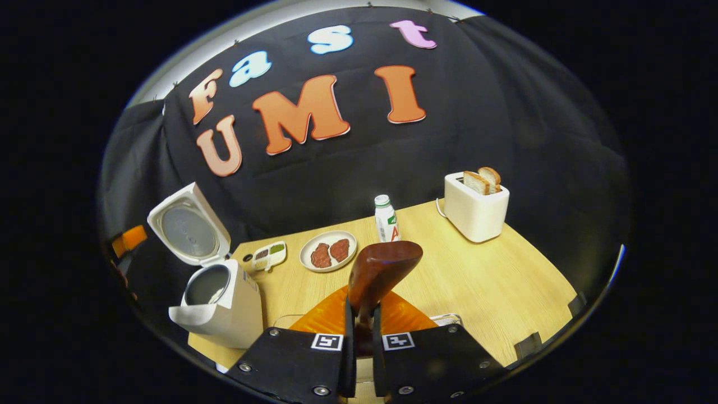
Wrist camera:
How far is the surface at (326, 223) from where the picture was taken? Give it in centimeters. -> 87.6
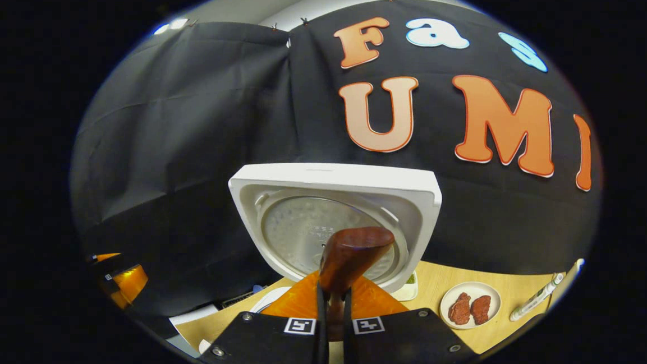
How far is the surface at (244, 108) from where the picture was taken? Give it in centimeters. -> 73.0
